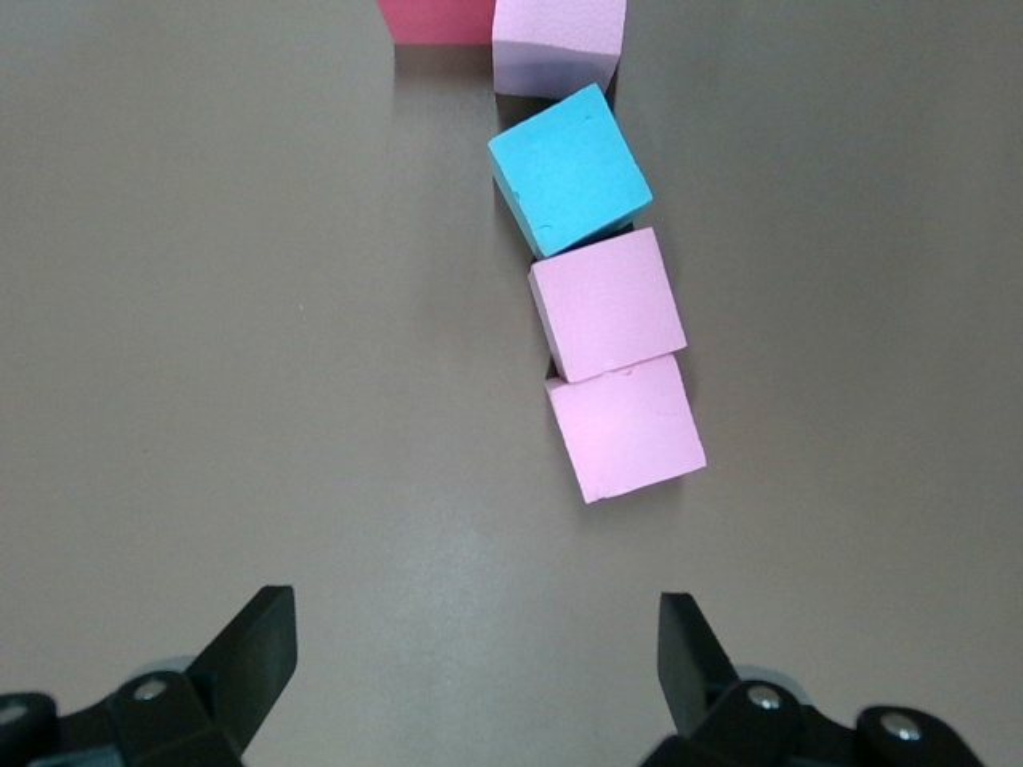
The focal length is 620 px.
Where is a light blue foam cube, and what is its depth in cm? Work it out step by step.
Pixel: (566, 171)
Edge pixels: (538, 115), (598, 235)
Size in the image = √((598 − 538)² + (235 − 115)²) = 134 px
Physical size ≈ 6.3 cm
Depth = focal length × physical size / size in the image = 620 × 6.3 / 134 = 29.1 cm
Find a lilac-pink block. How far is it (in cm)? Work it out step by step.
Pixel: (555, 47)
Edge pixels: (493, 49), (620, 49)
Size in the image = 620 − 493 = 127 px
Physical size ≈ 6.0 cm
Depth = focal length × physical size / size in the image = 620 × 6.0 / 127 = 29.3 cm
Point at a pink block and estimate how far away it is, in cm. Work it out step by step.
Pixel: (627, 424)
Edge pixels: (567, 443), (687, 405)
Size in the image = √((687 − 567)² + (443 − 405)²) = 126 px
Physical size ≈ 6.2 cm
Depth = focal length × physical size / size in the image = 620 × 6.2 / 126 = 30.5 cm
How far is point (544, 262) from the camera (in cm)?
29.3
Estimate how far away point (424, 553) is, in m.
0.372
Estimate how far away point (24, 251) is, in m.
0.355
